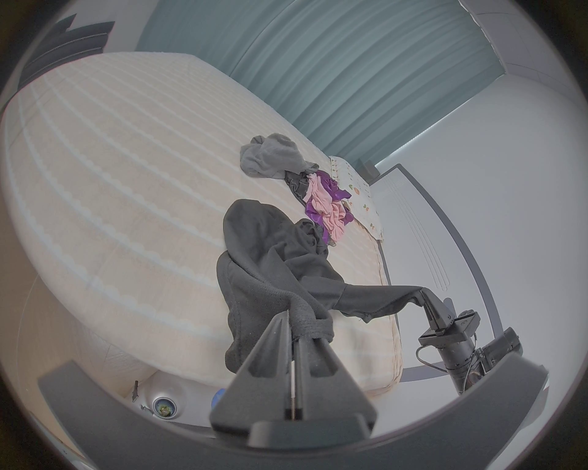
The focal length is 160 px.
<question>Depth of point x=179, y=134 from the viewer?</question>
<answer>31.9 centimetres.</answer>
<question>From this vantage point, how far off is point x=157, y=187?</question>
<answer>23.6 centimetres.</answer>
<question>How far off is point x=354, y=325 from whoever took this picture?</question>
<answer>42.4 centimetres.</answer>
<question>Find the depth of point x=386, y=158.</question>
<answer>142.4 centimetres.</answer>
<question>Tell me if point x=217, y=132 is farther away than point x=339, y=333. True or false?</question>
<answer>True.</answer>
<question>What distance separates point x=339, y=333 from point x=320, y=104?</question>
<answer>167.3 centimetres.</answer>
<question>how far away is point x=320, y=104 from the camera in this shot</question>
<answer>118.4 centimetres.</answer>
